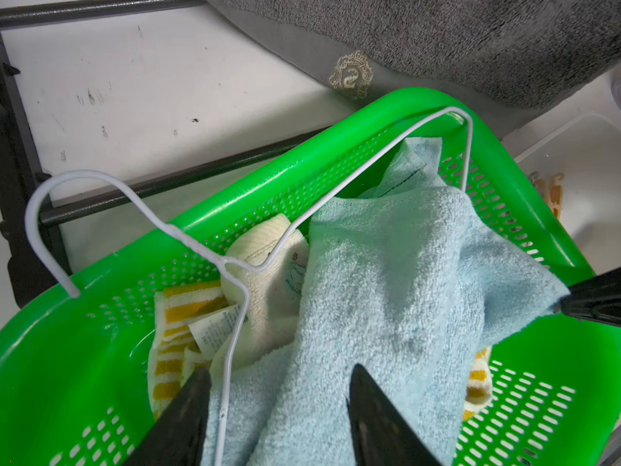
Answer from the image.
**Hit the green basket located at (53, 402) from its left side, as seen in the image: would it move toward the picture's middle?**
yes

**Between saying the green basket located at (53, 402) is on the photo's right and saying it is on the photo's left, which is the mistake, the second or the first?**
the first

